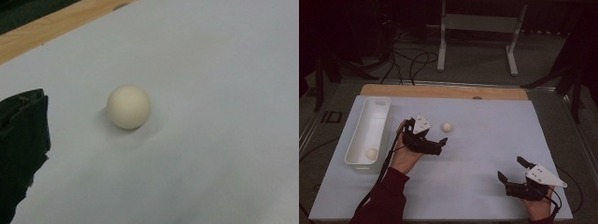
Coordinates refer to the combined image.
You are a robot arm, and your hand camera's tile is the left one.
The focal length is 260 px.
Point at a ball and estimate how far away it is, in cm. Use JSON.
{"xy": [129, 107], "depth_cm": 22.0}
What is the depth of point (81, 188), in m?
0.205
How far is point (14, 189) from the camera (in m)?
0.070
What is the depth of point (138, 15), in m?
0.373
